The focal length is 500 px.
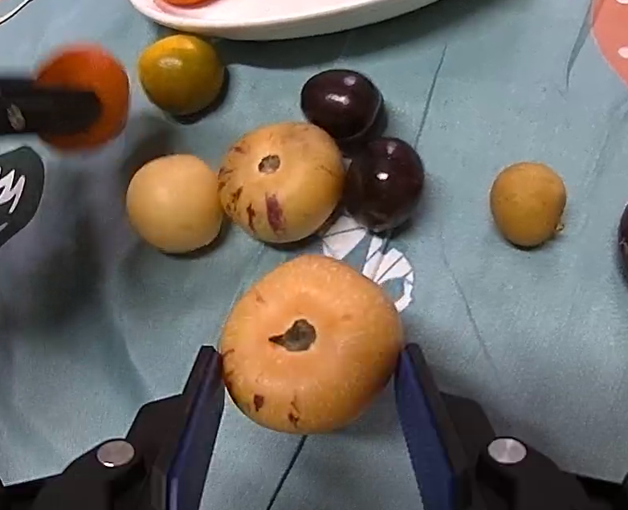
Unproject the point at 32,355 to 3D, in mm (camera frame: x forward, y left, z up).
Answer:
(191, 125, -46)

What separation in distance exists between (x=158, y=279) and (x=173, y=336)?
2.6 cm

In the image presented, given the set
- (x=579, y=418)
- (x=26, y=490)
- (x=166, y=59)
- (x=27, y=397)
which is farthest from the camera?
(x=166, y=59)

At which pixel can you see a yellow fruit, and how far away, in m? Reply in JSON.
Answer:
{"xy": [311, 343], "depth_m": 0.113}

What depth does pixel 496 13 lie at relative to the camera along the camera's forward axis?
0.206 m

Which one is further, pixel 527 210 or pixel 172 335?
pixel 172 335

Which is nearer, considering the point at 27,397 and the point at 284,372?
the point at 284,372

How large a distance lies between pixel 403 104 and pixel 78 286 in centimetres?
16.0

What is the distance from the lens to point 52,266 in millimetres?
208

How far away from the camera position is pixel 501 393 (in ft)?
0.477

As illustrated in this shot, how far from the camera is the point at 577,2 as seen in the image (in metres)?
0.197

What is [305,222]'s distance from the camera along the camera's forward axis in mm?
168

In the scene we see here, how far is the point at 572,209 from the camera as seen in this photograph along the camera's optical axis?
0.162 meters

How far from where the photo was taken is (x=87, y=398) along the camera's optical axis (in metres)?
0.176

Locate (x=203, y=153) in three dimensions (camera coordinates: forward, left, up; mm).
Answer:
(213, 49, 45)

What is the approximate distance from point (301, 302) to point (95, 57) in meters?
0.129

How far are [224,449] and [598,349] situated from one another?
130mm

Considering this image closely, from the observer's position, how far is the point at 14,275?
0.213 metres
